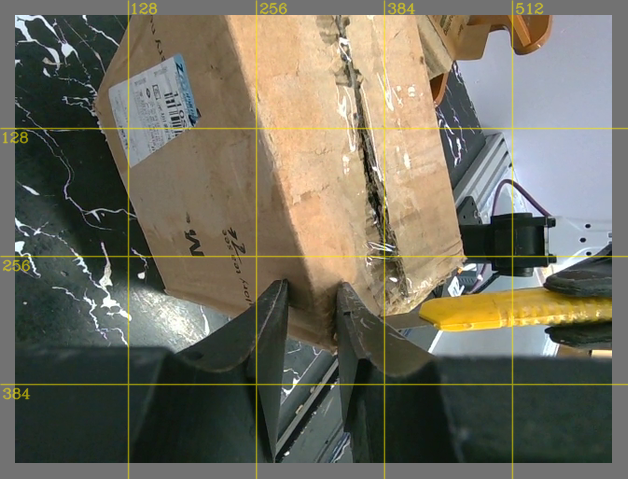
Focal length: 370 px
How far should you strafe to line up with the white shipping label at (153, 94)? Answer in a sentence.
I'd say 7.5 centimeters to the left.
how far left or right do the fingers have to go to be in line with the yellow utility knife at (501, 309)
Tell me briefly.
Just about 7.0 centimeters to the right.
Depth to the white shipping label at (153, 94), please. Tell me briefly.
Somewhere near 17.0 centimeters.
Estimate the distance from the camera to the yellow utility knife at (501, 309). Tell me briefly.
13.2 centimeters or so.
